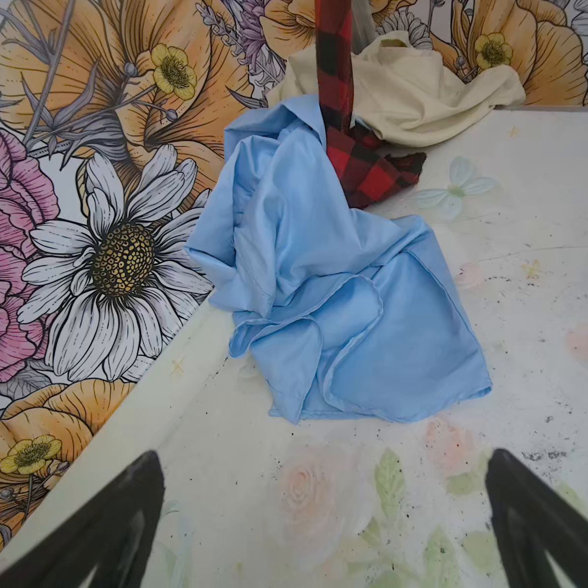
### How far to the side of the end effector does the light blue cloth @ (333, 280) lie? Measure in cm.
Measured left/right from the fingertips, the light blue cloth sits 1.0 cm right.

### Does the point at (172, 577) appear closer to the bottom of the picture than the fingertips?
Yes.

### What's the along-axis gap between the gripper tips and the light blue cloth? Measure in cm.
Moving straight along its axis, the tool tip reaches the level of the light blue cloth after 28.0 cm.

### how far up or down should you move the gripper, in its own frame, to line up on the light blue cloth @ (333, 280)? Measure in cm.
In the gripper's own frame, the vertical correction needed to align with the light blue cloth @ (333, 280) is 7.9 cm down.

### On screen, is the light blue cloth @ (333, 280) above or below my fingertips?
The light blue cloth @ (333, 280) appears above the fingertips in the photo.

